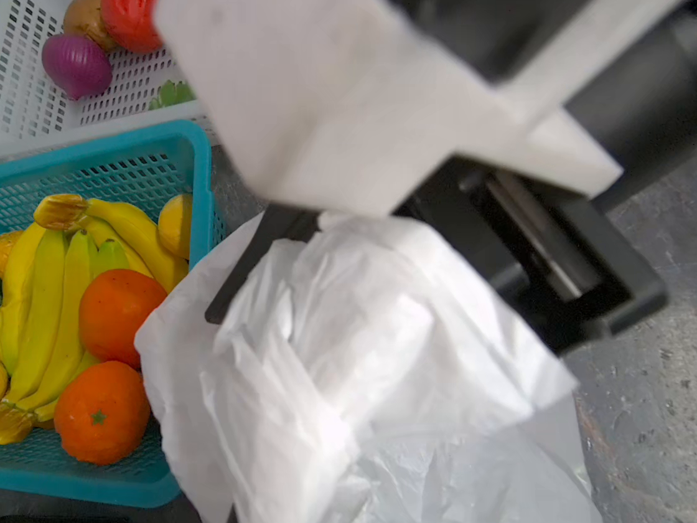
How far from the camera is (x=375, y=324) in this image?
69mm

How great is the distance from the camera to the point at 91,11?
44.3 centimetres

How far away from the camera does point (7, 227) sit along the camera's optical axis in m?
0.41

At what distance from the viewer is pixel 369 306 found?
0.07 m

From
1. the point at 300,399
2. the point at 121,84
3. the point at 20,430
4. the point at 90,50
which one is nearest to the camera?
the point at 300,399

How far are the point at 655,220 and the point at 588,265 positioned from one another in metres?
0.30

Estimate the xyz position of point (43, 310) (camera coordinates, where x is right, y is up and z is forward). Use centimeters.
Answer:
(-28.9, -4.3, 34.5)

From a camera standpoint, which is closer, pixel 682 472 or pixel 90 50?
pixel 682 472

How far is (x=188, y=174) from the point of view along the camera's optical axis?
34.9 cm

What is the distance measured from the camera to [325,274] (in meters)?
0.07

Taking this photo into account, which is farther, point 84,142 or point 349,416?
point 84,142

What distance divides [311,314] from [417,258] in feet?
0.06

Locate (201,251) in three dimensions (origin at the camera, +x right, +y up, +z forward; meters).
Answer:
(-0.104, 0.007, 0.281)

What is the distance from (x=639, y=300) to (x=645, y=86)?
0.155ft

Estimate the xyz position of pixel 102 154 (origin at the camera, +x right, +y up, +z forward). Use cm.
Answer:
(-21.2, 8.7, 32.9)

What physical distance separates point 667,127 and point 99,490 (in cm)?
32.3

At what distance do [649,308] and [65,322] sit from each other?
41.2 centimetres

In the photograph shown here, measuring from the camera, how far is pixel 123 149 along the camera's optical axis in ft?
1.06

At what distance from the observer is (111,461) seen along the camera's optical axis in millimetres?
266

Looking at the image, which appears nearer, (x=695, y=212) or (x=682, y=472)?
(x=682, y=472)

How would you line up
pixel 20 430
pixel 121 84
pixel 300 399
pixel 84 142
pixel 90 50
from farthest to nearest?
pixel 121 84 → pixel 90 50 → pixel 84 142 → pixel 20 430 → pixel 300 399

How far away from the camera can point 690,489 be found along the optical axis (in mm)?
296

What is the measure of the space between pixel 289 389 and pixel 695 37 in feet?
0.36
